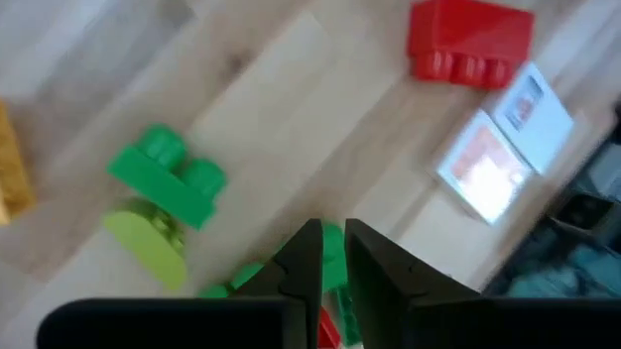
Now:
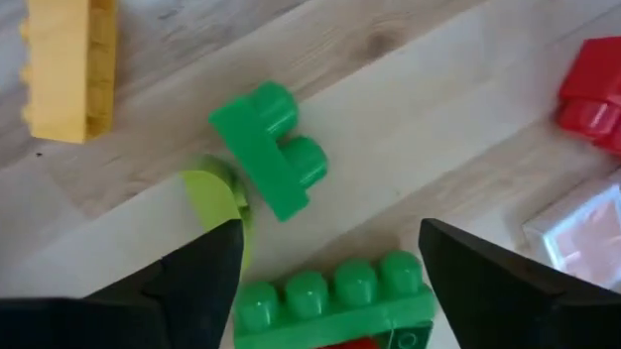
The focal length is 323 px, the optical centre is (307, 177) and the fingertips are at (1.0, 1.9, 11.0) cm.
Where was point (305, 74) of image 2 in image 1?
[185, 106]
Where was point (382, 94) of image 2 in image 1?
[255, 101]
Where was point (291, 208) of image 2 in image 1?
[201, 218]
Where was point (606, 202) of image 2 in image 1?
[479, 128]
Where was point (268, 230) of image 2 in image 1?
[194, 239]
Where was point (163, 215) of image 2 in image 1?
[106, 258]
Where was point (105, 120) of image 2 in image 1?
[26, 196]
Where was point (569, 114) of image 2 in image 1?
[420, 67]
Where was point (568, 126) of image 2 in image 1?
[423, 76]
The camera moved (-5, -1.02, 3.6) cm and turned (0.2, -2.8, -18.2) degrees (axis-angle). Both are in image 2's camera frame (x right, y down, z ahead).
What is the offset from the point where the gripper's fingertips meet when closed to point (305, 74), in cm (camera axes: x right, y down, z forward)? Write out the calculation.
Match in image 1: (185, 106)
Lens distortion: small
With the camera's turn undone = (185, 106) rotated by (-0.2, 2.8, 18.2) degrees = (230, 77)
Disparity in x = 230 − 305 = -75 px
Pixels from centre = 230 − 307 = -77 px
Depth = (focal length × move right − pixels from centre × move ahead) ÷ disparity = (323 × (-5) − (-77) × 3.6) ÷ (-75) = (-1615 − (-277.2)) ÷ (-75) = -1337.8 ÷ (-75) = 17.8 cm
Right of the camera = (x − centre x) × depth ÷ focal length = (305 − 307) × 17.8 ÷ 323 = -0.1 cm
Down from the camera = (y − centre y) × depth ÷ focal length = (74 − 177) × 17.8 ÷ 323 = -5.7 cm
Offset = (right, down, depth) − fingertips = (-0.1, -5.7, 17.8) − (1.0, 1.9, 11.0) = (-1.1, -7.6, 6.8) cm
Between the fingers? no
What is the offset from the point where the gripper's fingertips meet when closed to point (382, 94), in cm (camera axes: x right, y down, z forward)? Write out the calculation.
Match in image 1: (255, 101)
Lens distortion: small
With the camera's turn undone = (255, 101) rotated by (-0.2, 2.8, 18.2) degrees = (297, 93)
Disparity in x = 297 − 382 = -85 px
Pixels from centre = 297 − 307 = -10 px
Depth = (focal length × move right − pixels from centre × move ahead) ÷ disparity = (323 × (-5) − (-10) × 3.6) ÷ (-85) = (-1615 − (-36)) ÷ (-85) = -1579 ÷ (-85) = 18.6 cm
Right of the camera = (x − centre x) × depth ÷ focal length = (382 − 307) × 18.6 ÷ 323 = 4.3 cm
Down from the camera = (y − centre y) × depth ÷ focal length = (94 − 177) × 18.6 ÷ 323 = -4.8 cm
Offset = (right, down, depth) − fingertips = (4.3, -4.8, 18.6) − (1.0, 1.9, 11.0) = (3.3, -6.7, 7.6) cm
Between the fingers? no
